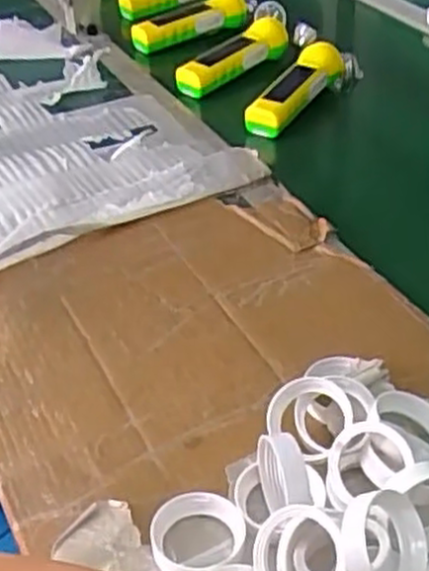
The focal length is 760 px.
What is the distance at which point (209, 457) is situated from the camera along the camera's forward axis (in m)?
0.486

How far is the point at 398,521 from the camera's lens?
401 millimetres

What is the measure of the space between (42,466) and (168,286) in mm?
178

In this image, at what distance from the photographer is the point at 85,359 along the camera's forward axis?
54.8 cm

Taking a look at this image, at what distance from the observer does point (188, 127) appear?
75.0 cm

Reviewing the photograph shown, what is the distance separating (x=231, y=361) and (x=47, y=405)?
0.432ft

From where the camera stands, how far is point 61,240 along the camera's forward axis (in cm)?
62.6

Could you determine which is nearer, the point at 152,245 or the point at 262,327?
the point at 262,327

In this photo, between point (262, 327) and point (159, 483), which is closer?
point (159, 483)

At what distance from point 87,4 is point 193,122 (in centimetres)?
16.9

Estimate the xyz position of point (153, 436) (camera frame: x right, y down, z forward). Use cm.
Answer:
(-4.0, 9.9, 49.8)

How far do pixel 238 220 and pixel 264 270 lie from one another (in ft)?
0.233

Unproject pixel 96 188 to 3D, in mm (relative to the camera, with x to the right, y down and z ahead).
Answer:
(-104, -86, 683)

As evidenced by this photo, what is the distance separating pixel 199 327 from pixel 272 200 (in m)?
0.166

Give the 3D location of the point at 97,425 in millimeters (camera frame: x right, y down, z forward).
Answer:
(-77, 92, 504)

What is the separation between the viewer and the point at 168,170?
69.2cm

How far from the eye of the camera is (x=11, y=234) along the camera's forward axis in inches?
24.75

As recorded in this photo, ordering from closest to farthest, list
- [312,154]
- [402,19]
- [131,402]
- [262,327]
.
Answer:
[131,402], [262,327], [312,154], [402,19]

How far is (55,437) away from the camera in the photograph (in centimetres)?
49.5

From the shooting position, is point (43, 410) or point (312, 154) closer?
point (43, 410)

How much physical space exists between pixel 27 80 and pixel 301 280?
376 mm

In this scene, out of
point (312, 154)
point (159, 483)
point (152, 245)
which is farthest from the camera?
point (312, 154)

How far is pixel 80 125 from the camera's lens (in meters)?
0.747
